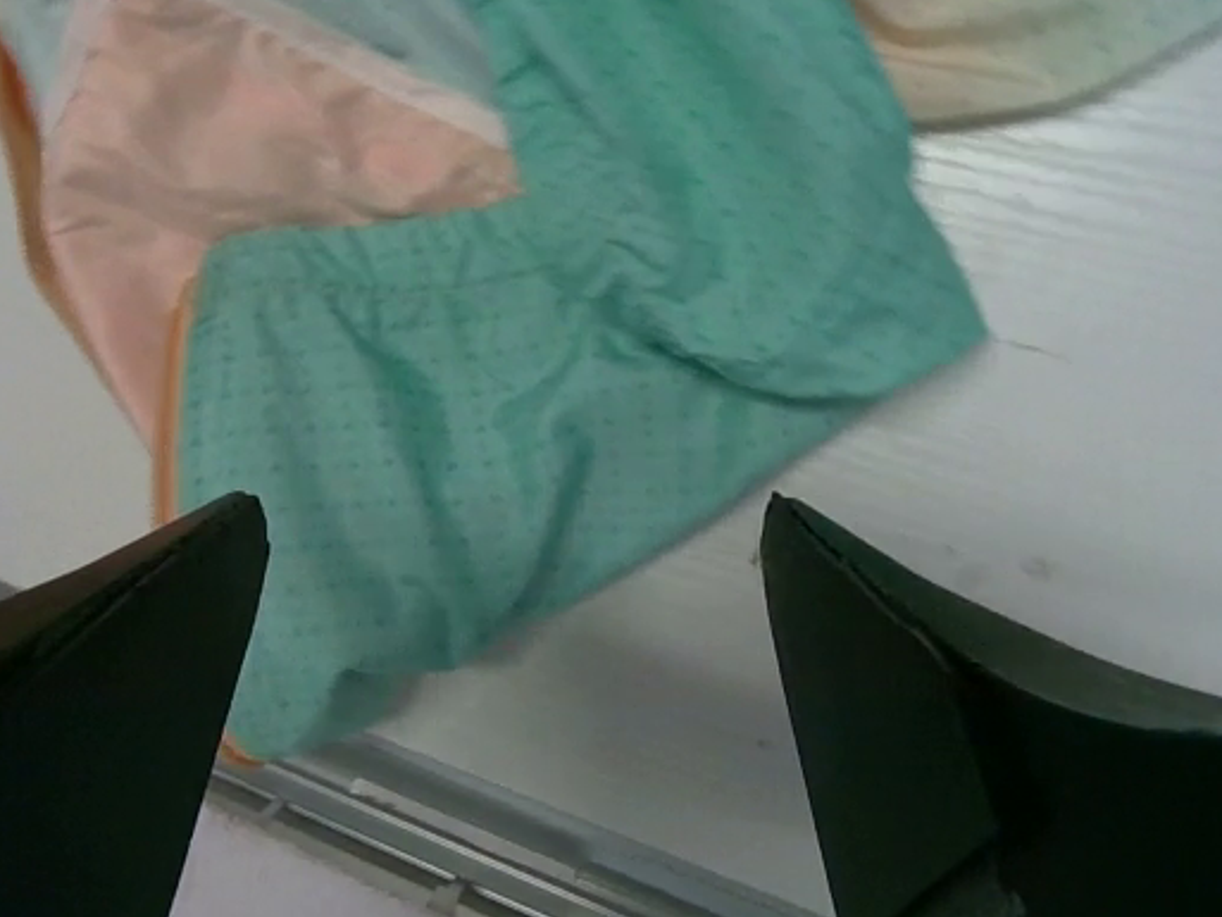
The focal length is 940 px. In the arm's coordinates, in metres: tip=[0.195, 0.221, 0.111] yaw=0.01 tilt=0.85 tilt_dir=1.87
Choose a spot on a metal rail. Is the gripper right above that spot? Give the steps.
Metal rail: at (503, 830)
Going straight down, the gripper lands at: (635, 458)
Gap right in the picture ≈ -0.040 m
Gap up in the picture ≈ -0.112 m
Picture right, in the arm's axes = (cos(yaw), sin(yaw)) = (cos(0.01), sin(0.01)) = (1.000, 0.010)
Picture up, in the arm's axes = (-sin(yaw), cos(yaw)) = (-0.010, 1.000)
Move = gap right × picture right + gap up × picture up = -0.040 × (1.000, 0.010) + (-0.112) × (-0.010, 1.000) = (-0.039, -0.112) m
Target = tip + move = (0.195, 0.221) + (-0.039, -0.112) = (0.156, 0.109) m
Length of the move = √((-0.039)² + (-0.112)²) = 0.119 m
Lined up (within 0.02 m)? 0.119 ≥ 0.02, so no
